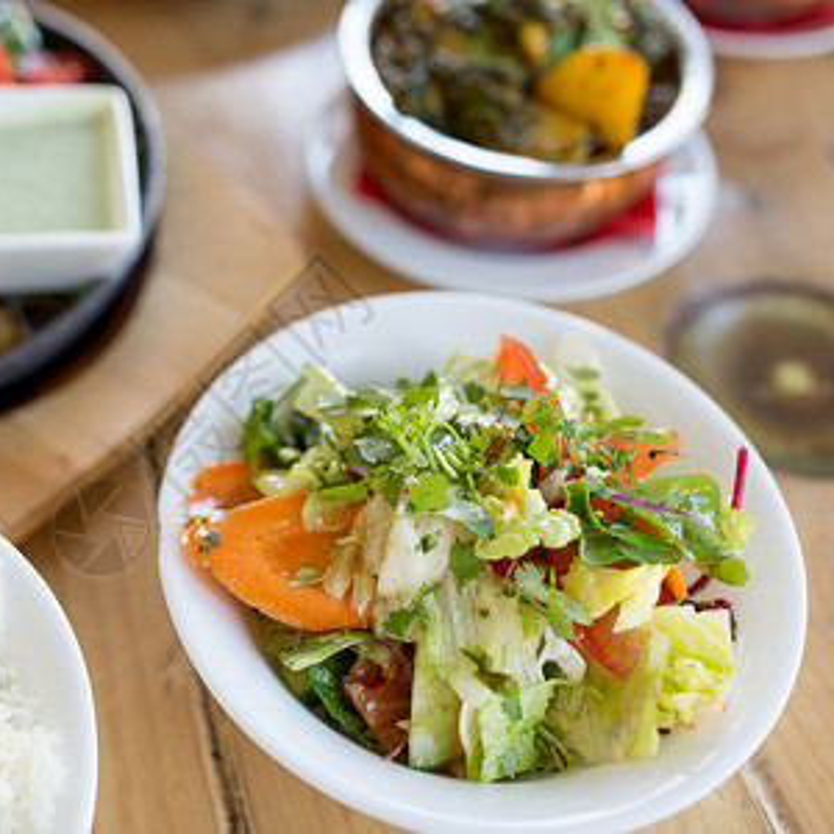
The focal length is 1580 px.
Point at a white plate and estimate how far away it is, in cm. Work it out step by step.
Pixel: (501, 265)
Edge pixels: (318, 204), (693, 246)
Apparent size = √((693 − 318)² + (246 − 204)²) = 377 px
Actual size ≈ 13.4 cm
Depth = focal length × actual size / apparent size = 1580 × 13.4 / 377 = 56.2 cm
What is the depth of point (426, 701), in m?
0.415
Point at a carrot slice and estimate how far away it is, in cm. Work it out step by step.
Pixel: (273, 562)
Edge pixels: (193, 524), (365, 626)
Apparent size = √((365 − 193)² + (626 − 524)²) = 200 px
Actual size ≈ 5.4 cm
Depth = focal length × actual size / apparent size = 1580 × 5.4 / 200 = 42.7 cm
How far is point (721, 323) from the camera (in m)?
0.551
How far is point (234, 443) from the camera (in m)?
0.461
